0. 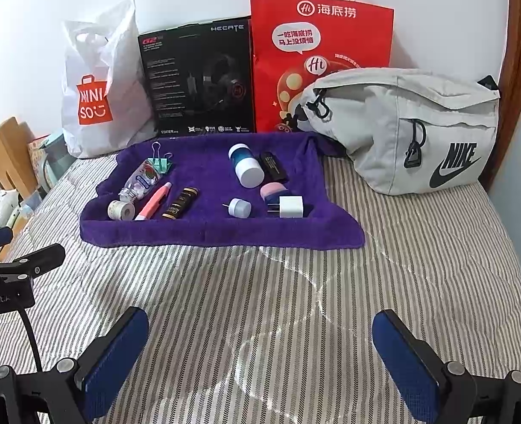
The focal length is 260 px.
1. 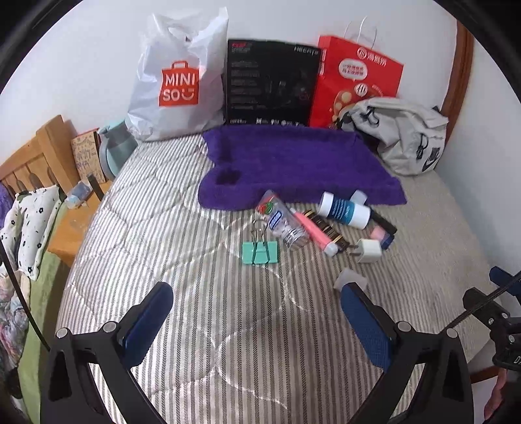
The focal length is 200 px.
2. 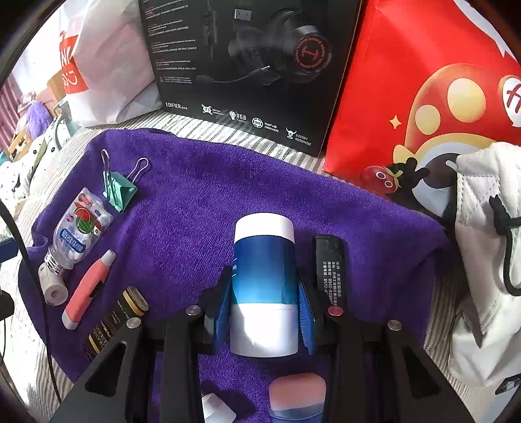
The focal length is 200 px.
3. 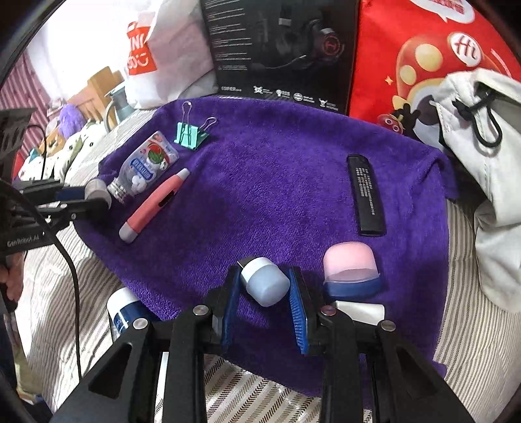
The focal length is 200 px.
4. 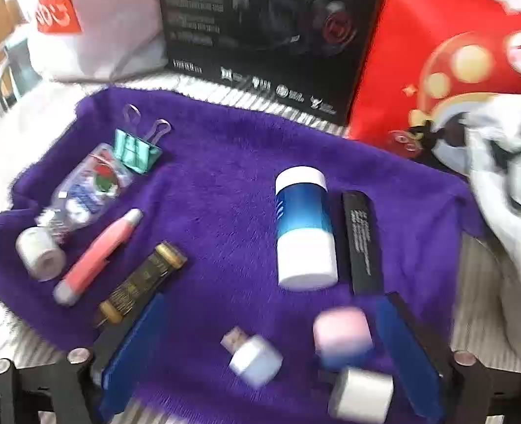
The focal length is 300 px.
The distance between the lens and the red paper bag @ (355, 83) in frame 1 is 13.4 inches.
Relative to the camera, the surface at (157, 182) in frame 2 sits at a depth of 6.2 inches.
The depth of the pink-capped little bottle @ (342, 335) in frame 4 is 6.3 inches.
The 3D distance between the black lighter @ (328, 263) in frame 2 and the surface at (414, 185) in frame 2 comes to 3.6 inches.
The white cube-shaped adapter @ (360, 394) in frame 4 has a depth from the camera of 5.3 inches.
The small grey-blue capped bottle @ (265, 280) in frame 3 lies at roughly 4.1 inches from the camera.
